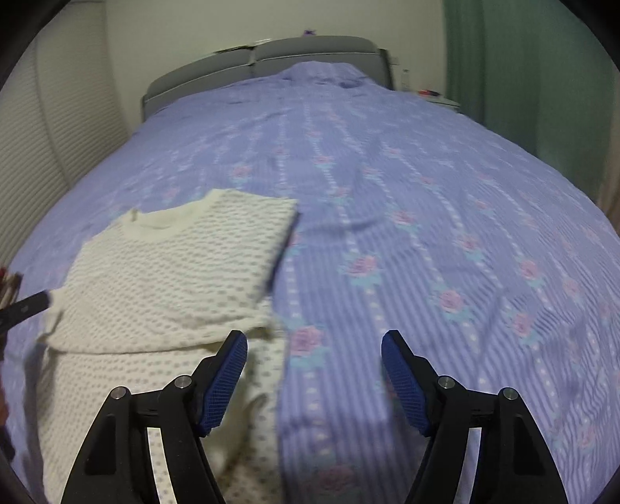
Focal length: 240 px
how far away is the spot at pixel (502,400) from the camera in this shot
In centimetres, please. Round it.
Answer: roughly 5 centimetres
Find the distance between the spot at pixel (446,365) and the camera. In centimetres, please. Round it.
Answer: roughly 11 centimetres
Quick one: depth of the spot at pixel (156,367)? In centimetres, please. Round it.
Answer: roughly 12 centimetres
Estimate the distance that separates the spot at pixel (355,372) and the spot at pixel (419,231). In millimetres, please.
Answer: roughly 125 millimetres
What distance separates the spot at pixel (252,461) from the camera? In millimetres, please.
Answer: roughly 87 millimetres
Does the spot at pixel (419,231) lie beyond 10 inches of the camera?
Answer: no
